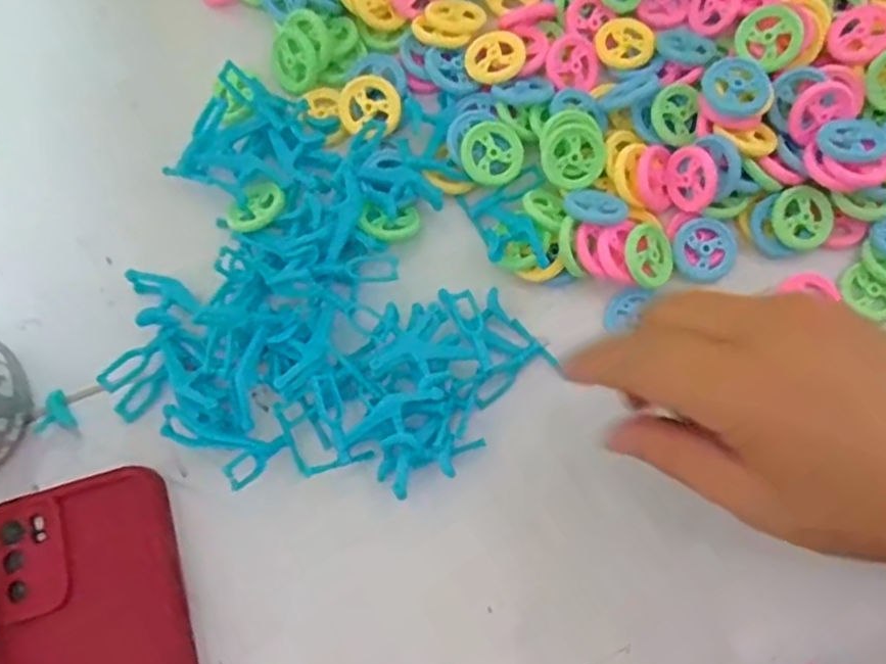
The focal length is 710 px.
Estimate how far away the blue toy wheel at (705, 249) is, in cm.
33.5
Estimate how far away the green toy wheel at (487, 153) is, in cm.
33.4
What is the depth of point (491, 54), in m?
0.344
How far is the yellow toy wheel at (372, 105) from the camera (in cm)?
34.8
